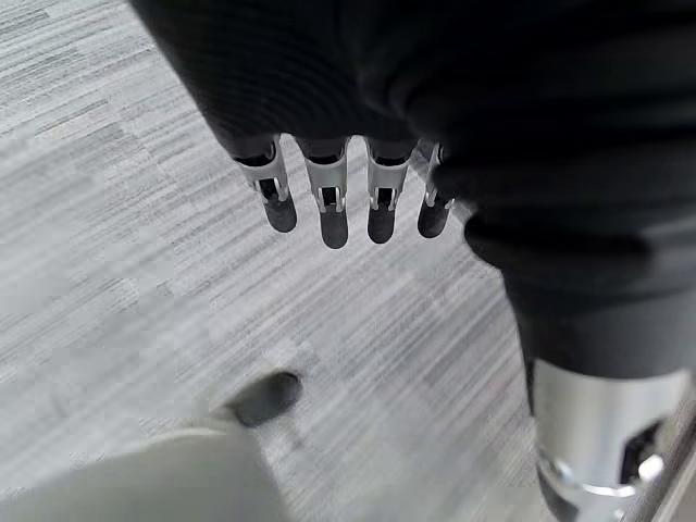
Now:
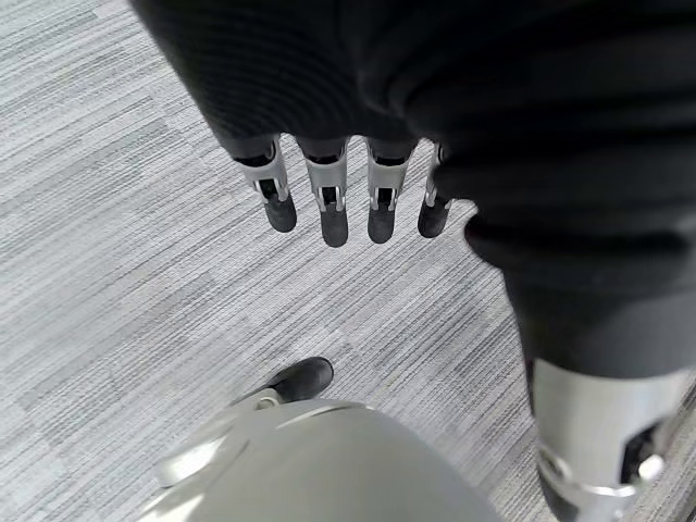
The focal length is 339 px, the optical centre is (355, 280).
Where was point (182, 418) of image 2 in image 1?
[134, 441]
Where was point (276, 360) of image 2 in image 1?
[239, 376]
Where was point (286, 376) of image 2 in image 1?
[249, 394]
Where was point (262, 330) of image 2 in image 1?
[224, 344]
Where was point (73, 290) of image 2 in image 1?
[13, 305]
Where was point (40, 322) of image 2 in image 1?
out of view
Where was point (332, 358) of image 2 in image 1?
[299, 371]
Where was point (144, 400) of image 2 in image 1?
[92, 424]
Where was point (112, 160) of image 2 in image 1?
[61, 165]
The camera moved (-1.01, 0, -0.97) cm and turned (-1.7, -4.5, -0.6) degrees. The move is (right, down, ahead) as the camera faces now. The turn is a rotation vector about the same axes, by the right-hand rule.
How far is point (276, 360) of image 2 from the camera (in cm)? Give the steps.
Match in image 1: (239, 376)
Lens distortion: small
Without the rotation = (239, 376) rotated by (1.7, 4.5, 0.6) degrees = (268, 362)
Parallax in x = 268 − 276 = -8 px, too small to triangulate
Estimated depth ≈ 55.2 cm
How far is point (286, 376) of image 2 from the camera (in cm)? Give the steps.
Match in image 1: (249, 394)
Lens distortion: small
Without the rotation = (249, 394) rotated by (1.7, 4.5, 0.6) degrees = (277, 380)
Parallax in x = 277 − 286 = -9 px, too small to triangulate
Estimated depth ≈ 52.6 cm
